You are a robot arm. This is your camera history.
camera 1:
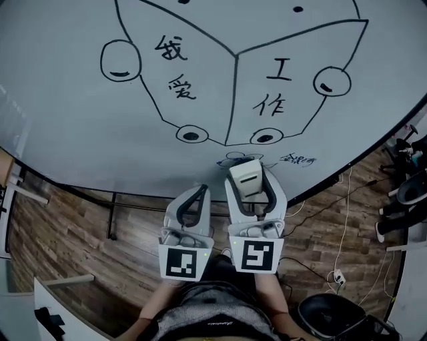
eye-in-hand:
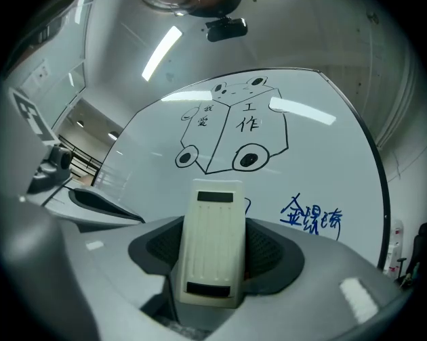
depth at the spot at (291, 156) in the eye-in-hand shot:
116 millimeters
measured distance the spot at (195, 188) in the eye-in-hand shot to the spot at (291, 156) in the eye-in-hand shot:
127 millimeters
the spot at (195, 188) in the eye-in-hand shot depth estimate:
75 millimeters
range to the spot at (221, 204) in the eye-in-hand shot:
67 millimeters
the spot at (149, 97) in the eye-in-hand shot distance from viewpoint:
1821 millimeters
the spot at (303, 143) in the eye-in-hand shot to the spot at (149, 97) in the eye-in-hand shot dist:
2858 millimeters
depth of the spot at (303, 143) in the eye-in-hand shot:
115 millimeters
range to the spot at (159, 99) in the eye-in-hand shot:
561 millimeters
